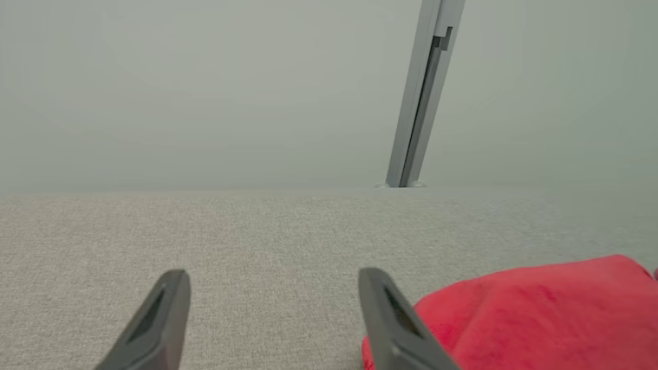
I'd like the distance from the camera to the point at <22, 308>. 9.7 in.
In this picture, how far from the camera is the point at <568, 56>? 31.2 in.
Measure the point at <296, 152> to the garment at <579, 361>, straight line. 23.6 in.
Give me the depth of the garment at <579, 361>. 7.5 in.
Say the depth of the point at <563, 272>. 9.0 in.
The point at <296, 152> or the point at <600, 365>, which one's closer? The point at <600, 365>.
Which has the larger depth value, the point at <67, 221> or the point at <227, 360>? The point at <67, 221>.
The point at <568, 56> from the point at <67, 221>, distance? 31.9 in.
